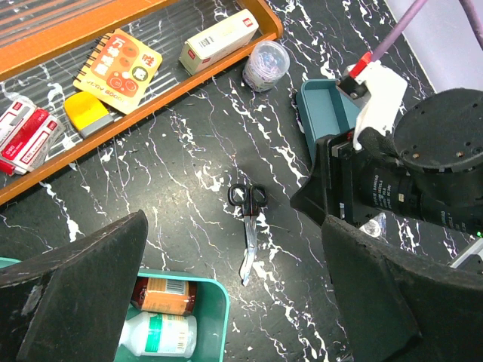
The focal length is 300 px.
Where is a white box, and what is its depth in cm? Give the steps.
Location: (219, 41)
Opposite edges: (181, 62), (255, 19)
Span in pixels = √((255 − 181)² + (62 − 19)²) = 86 px
True span ≈ 12.6 cm
Distance = focal length × true span ÷ span in pixels = 300 × 12.6 ÷ 86 = 44.0 cm
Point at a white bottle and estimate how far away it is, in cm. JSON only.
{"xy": [159, 333], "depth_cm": 32.3}
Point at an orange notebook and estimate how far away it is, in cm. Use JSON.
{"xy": [124, 68], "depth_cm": 40.0}
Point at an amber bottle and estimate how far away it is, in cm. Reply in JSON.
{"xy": [162, 296], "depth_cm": 33.2}
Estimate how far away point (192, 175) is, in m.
0.419
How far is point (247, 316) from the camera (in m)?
0.403
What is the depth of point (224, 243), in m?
0.414
